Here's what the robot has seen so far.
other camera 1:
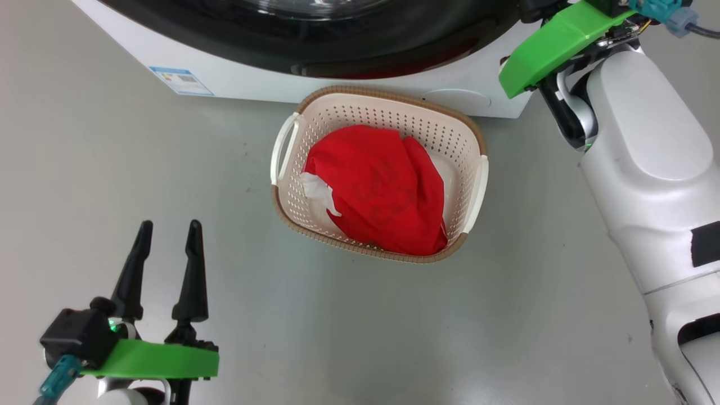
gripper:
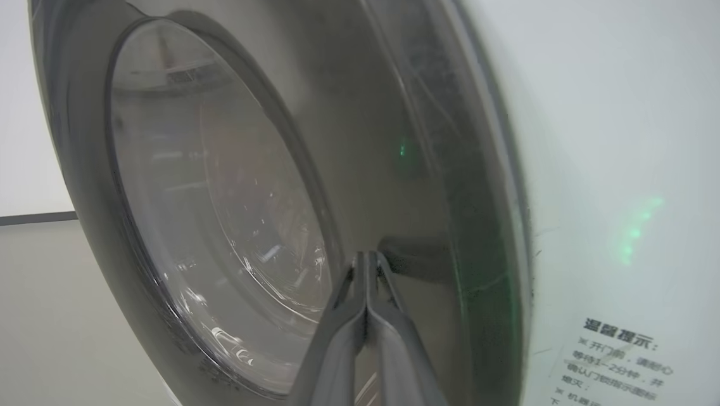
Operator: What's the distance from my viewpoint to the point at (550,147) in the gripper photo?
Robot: 9.8 cm.
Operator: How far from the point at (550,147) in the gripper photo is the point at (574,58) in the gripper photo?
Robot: 2.6 cm.
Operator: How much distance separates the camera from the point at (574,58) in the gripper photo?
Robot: 8.9 cm.
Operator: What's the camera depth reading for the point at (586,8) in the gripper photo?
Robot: 8.4 cm.
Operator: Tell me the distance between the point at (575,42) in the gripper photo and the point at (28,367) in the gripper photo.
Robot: 105.3 cm.
